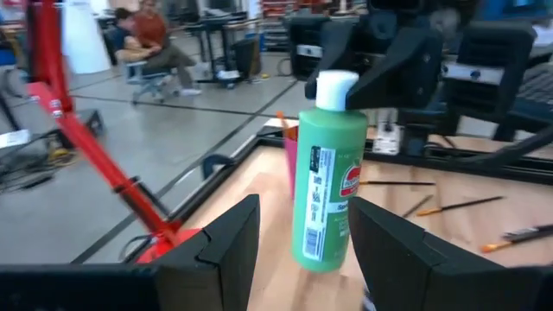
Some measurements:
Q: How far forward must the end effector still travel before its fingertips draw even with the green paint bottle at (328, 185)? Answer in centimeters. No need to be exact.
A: It's 8 centimeters.
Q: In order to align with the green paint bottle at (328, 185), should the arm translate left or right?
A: Going by the photo, right.
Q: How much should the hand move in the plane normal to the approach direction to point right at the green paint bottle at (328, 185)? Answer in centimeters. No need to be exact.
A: Move the gripper 2 centimeters right and 3 centimeters down.
